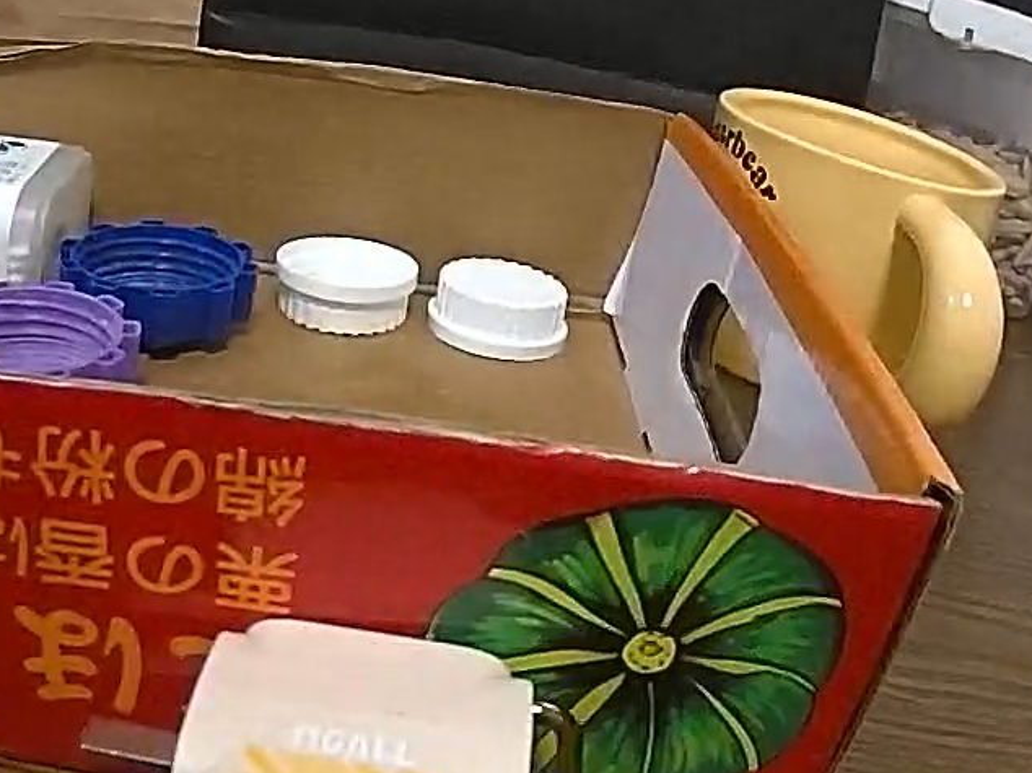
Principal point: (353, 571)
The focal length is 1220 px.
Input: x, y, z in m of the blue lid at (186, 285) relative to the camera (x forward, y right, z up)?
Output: (0.301, -0.038, 0.065)
